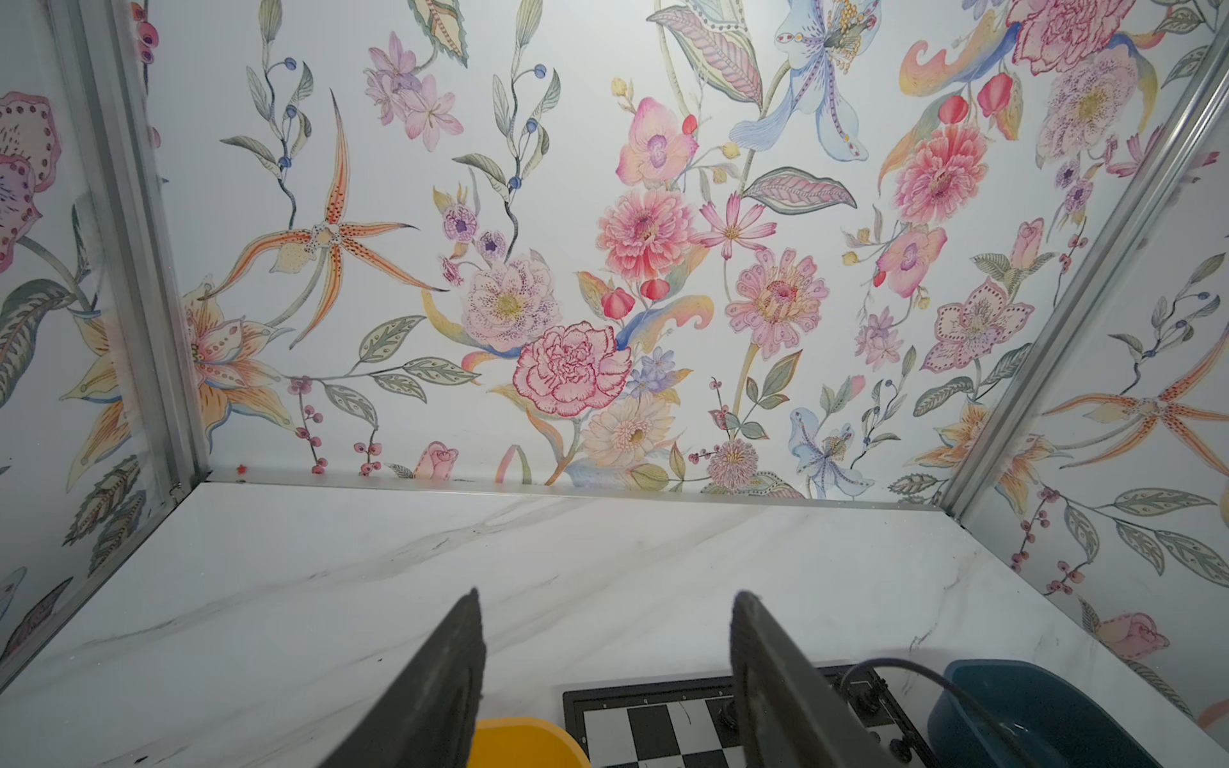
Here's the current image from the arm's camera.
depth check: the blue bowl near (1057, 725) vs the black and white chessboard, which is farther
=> The blue bowl.
